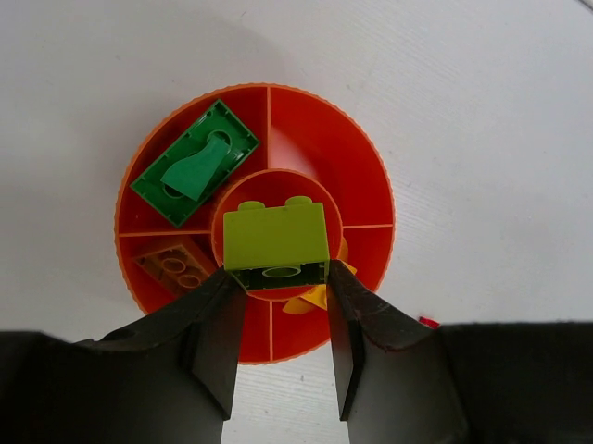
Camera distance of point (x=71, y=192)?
244 millimetres.
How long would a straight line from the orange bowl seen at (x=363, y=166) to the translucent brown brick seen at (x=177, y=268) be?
119 millimetres.
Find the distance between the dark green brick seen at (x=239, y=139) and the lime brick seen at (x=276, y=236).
86 millimetres.
